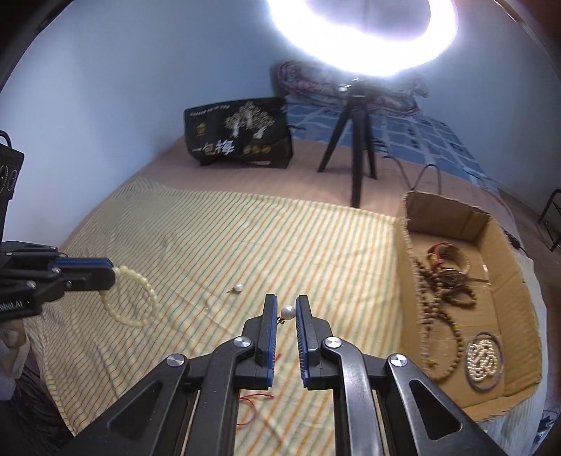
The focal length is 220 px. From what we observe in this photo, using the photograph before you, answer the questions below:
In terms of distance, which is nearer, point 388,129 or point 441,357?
point 441,357

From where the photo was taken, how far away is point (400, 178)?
38.0cm

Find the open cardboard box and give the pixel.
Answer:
[505,253]

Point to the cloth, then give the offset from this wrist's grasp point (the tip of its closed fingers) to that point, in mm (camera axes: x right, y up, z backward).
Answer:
(210, 238), offset (-98, 44, -152)

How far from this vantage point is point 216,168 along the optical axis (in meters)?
0.431

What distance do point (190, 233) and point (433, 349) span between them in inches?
13.08

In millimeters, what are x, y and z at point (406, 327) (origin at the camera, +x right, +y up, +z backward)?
(112, -76, -160)

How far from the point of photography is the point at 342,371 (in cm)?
6.2

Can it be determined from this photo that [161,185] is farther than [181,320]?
Yes

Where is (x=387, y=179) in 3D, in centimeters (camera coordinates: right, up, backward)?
(20.8, 12.7, -37.8)

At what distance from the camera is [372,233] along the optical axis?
0.272m

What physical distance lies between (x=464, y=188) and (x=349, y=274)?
1.325ft

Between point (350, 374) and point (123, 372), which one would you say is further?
point (123, 372)

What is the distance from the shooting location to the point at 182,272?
0.244 metres

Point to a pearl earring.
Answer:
(288, 312)

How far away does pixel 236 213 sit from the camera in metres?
0.316

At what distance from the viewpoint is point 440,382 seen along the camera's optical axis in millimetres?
129

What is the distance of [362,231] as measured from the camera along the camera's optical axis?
0.274 metres

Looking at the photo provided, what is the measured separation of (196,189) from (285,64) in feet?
2.952

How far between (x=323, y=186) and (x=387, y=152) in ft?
0.949
